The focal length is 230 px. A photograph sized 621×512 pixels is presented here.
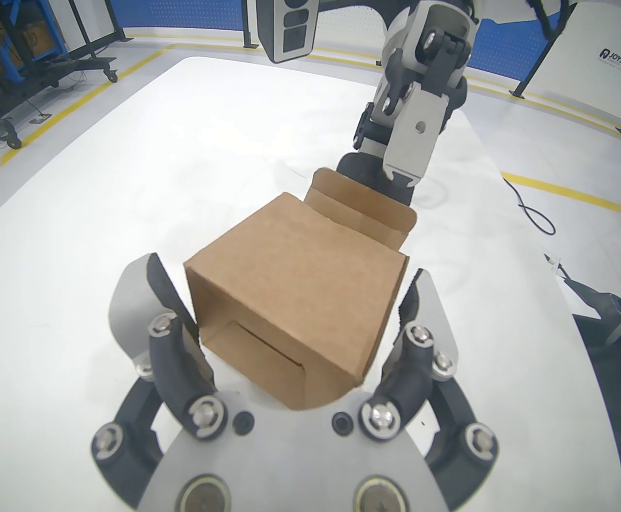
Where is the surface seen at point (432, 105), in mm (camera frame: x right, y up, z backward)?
(65, 75, -108)

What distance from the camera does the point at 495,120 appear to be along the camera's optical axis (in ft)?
6.026

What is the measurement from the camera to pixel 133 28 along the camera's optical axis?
92.29 inches

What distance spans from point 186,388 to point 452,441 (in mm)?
78

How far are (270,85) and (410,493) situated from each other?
0.527 meters

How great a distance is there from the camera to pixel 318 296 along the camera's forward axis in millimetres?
91

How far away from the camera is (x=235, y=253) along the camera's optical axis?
0.098m

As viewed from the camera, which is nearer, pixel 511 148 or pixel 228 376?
pixel 228 376

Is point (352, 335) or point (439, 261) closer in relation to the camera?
point (352, 335)

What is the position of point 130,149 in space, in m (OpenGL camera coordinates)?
(-0.206, 0.138, -0.277)

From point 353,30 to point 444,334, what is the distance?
3.117m

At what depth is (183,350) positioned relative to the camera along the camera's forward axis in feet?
0.251

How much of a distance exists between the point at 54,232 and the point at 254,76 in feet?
1.396

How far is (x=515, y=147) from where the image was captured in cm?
160.7

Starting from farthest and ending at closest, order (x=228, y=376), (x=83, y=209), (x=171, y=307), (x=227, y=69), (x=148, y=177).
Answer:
(x=227, y=69) > (x=148, y=177) > (x=83, y=209) > (x=228, y=376) > (x=171, y=307)

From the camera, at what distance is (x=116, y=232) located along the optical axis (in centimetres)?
20.8

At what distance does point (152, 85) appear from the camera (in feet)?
1.238

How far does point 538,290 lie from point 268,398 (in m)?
0.280

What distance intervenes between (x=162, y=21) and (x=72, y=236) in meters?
3.507

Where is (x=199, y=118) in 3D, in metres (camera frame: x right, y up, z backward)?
(-0.141, 0.205, -0.329)

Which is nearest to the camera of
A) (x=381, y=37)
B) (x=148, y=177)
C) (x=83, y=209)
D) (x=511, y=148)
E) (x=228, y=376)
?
(x=228, y=376)

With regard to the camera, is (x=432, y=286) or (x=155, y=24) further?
(x=155, y=24)

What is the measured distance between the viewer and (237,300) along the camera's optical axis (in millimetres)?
85
